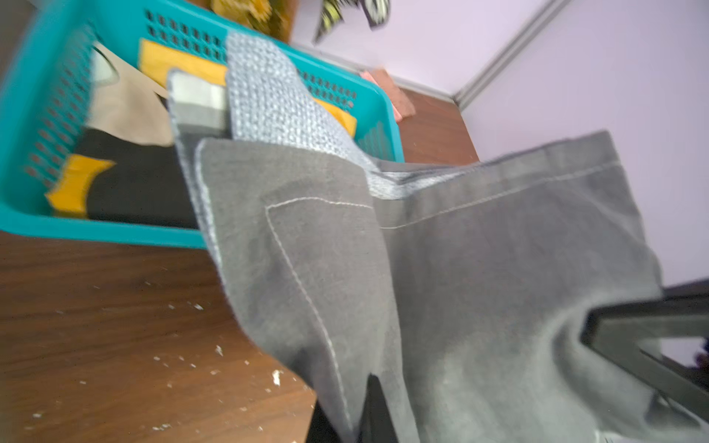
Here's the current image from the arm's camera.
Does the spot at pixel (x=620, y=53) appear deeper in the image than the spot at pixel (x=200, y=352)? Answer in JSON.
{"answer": true}

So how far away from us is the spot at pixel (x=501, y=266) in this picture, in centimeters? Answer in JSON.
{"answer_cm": 13.7}

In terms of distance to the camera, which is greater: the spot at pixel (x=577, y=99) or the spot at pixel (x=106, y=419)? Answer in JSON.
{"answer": "spot at pixel (x=577, y=99)"}

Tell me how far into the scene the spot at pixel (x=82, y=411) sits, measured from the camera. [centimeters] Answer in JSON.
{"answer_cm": 21.2}

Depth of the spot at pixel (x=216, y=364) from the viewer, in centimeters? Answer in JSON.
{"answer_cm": 26.4}

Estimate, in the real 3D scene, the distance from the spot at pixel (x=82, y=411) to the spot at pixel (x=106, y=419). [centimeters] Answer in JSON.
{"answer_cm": 2.0}

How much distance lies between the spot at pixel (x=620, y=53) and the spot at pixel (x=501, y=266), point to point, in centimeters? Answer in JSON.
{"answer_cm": 64.6}

